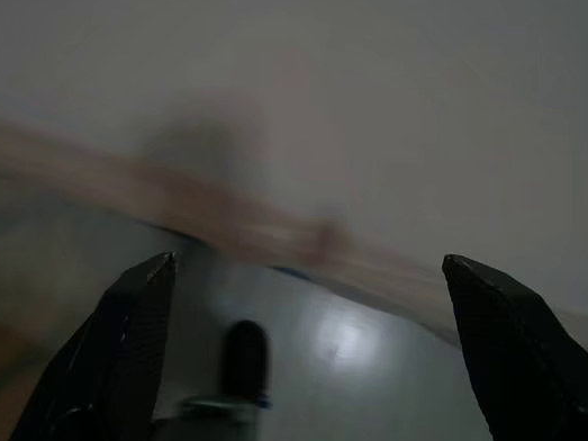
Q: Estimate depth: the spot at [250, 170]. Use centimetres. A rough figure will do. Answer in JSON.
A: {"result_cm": 20}
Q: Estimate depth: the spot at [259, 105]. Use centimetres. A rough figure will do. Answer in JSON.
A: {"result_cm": 20}
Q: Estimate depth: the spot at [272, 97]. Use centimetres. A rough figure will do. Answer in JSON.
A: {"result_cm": 20}
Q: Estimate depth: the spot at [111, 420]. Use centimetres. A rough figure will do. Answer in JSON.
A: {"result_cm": 7}
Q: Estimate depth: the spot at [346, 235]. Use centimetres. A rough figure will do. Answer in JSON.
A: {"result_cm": 20}
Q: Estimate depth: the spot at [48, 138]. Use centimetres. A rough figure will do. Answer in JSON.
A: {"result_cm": 21}
